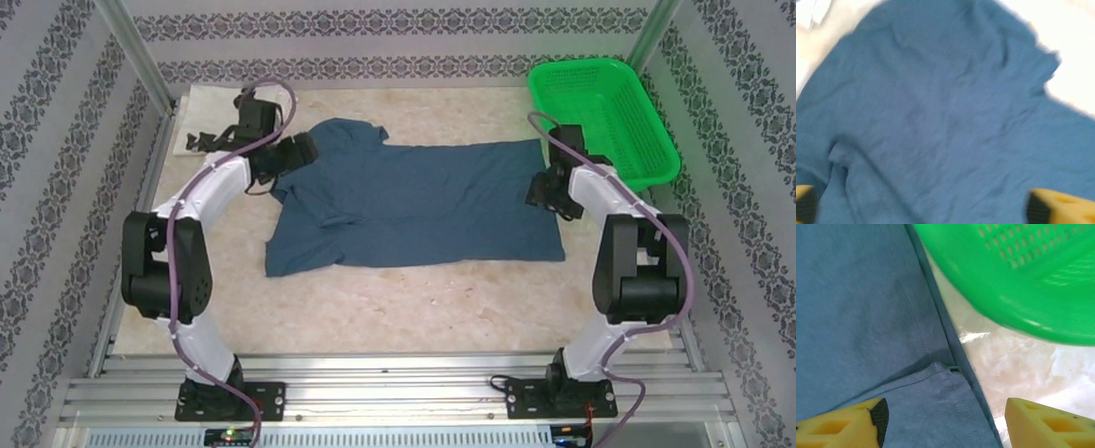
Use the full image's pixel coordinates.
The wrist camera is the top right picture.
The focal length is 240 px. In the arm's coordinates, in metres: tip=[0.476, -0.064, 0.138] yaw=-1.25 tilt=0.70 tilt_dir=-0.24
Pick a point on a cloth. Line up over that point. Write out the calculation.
Cloth: at (928, 123)
Going straight down, the gripper lands at: (863, 168)
Gap right in the picture ≈ 0.062 m
Gap up in the picture ≈ 0.041 m
Picture right, in the arm's axes = (cos(yaw), sin(yaw)) = (cos(-1.25), sin(-1.25)) = (0.315, -0.949)
Picture up, in the arm's axes = (-sin(yaw), cos(yaw)) = (0.949, 0.315)
Move = gap right · picture right + gap up · picture up = 0.062 · (0.315, -0.949) + 0.041 · (0.949, 0.315) = (0.058, -0.046) m
Target = tip + move = (0.476, -0.064) + (0.058, -0.046) = (0.534, -0.110) m
Distance to move = √(0.058² + (-0.046)²) = 0.074 m
Lined up before the move (within 0.02 m)? 0.074 ≥ 0.02, so no
